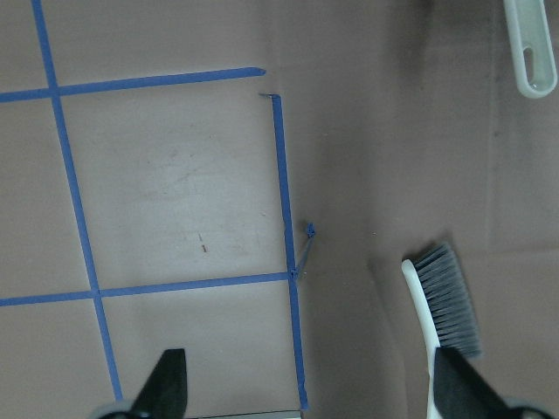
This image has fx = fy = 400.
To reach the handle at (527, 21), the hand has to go right.
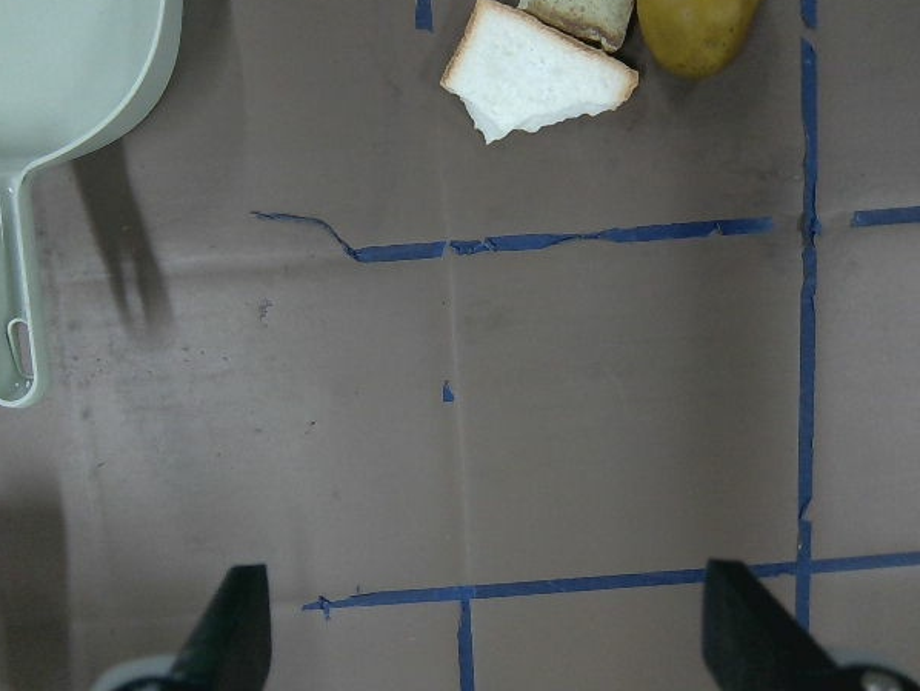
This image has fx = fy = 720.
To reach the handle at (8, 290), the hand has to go left.
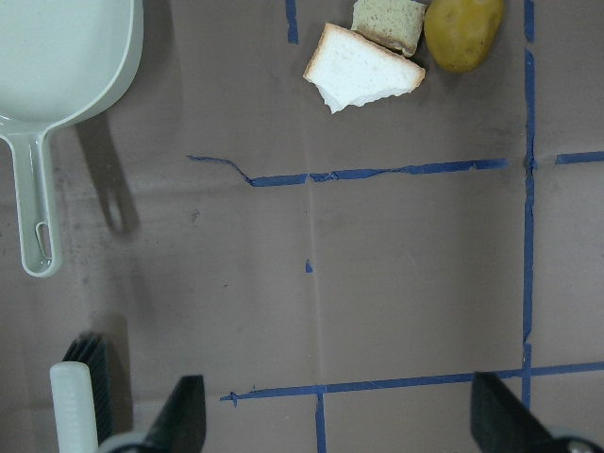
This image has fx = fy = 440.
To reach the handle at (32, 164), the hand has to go left.
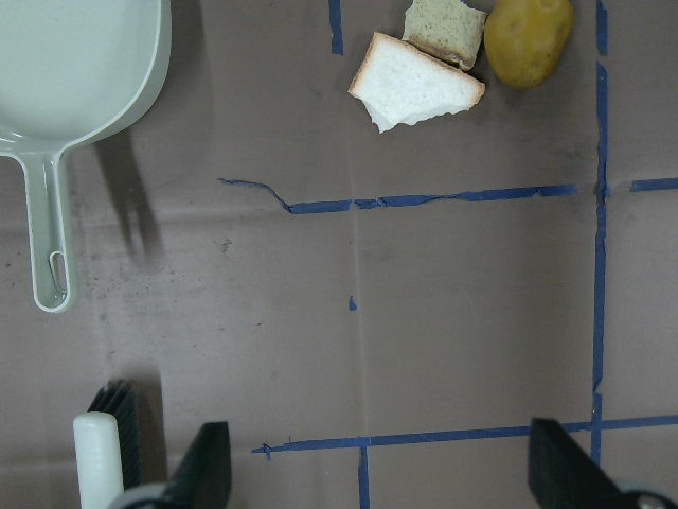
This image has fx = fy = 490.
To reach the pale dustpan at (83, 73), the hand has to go left.
